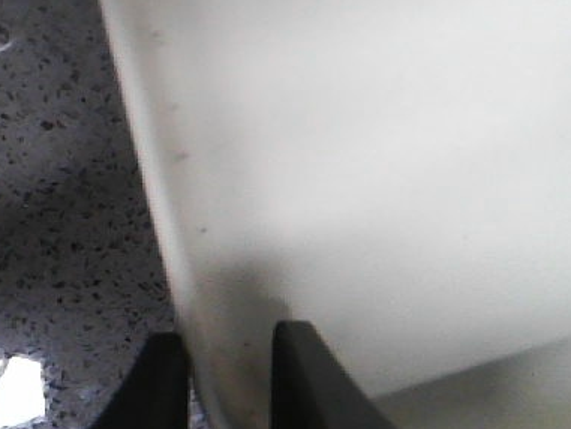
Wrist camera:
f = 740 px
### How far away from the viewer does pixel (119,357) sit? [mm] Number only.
198

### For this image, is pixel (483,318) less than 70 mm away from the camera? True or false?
false

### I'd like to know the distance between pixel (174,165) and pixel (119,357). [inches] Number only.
3.6

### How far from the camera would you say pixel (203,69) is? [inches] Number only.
5.0

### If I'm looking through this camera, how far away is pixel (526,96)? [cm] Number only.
13.8

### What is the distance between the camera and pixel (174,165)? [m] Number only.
0.123

